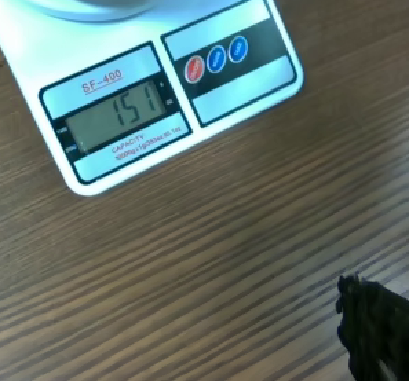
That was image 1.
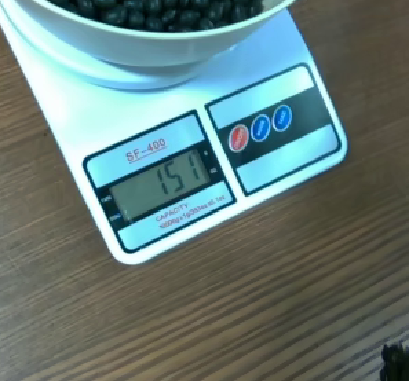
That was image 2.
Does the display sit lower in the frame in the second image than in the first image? yes
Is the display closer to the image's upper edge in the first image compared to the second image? yes
